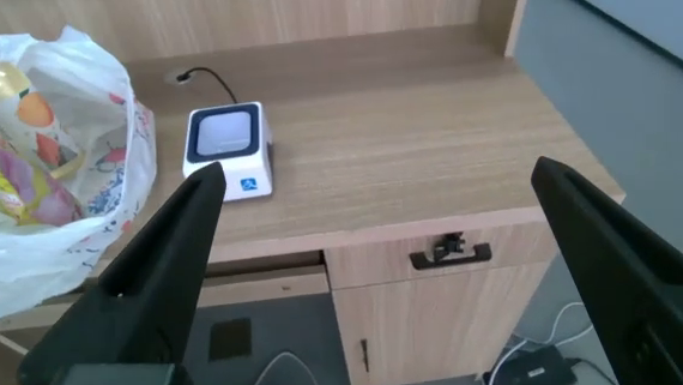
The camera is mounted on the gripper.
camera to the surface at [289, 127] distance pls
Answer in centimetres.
59.1 cm.
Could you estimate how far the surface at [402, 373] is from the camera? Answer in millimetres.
911 mm.
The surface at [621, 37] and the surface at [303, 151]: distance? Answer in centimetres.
233.7 cm.
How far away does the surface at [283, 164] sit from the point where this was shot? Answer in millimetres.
536 mm.
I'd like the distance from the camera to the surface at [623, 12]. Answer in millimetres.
2059 mm.
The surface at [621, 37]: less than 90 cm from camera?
Nope.
